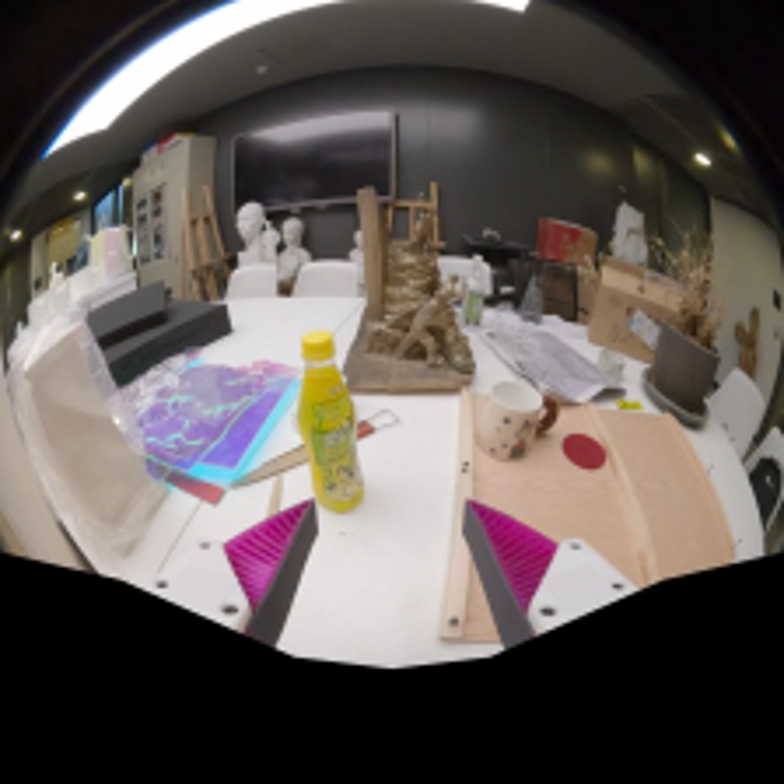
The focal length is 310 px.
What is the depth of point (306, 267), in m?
1.543
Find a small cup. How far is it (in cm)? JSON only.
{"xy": [512, 418], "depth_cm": 40.4}
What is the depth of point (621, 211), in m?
1.498
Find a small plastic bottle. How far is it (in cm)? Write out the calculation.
Location: (327, 421)
Endpoints: (299, 425), (354, 418)
Span in the image = sqrt((354 - 299)^2 + (425 - 418)^2) = 55 px
Actual span: about 5.7 cm
Depth = focal length * actual span / span in the image = 310 * 5.7 / 55 = 32.1 cm
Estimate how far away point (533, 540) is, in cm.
10.9
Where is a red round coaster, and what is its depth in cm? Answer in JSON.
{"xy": [586, 453], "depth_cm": 44.3}
